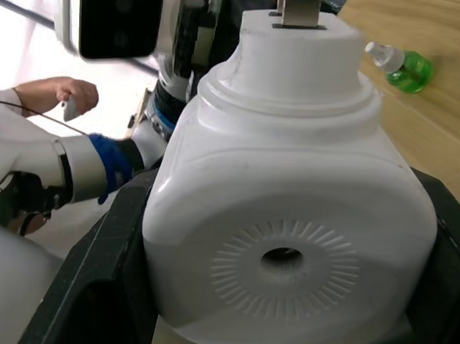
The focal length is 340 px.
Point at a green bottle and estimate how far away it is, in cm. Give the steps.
Position in the image: (409, 70)
Edges: (389, 82), (404, 51)
Apparent span = sqrt((404 - 389)**2 + (82 - 51)**2) = 34 px
True span ~ 3.7 cm
Distance from the camera = focal length * true span / apparent span = 340 * 3.7 / 34 = 37.0 cm
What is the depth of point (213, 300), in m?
0.073
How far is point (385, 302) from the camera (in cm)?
7.2
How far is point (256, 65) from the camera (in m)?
0.063
